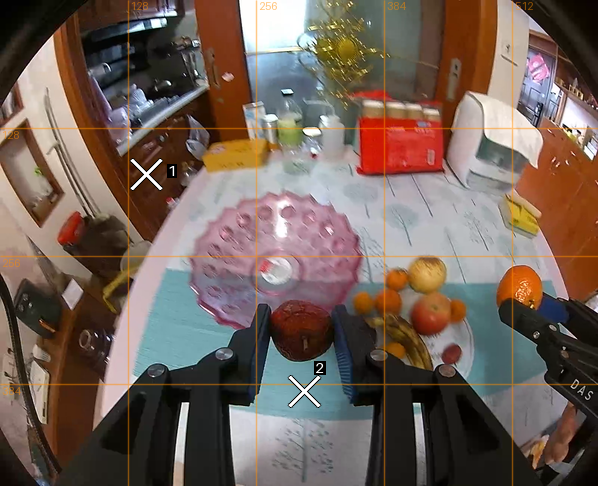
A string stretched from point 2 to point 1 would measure 149 cm.
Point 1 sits 118 cm from the camera.
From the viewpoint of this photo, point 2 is 29 cm away.
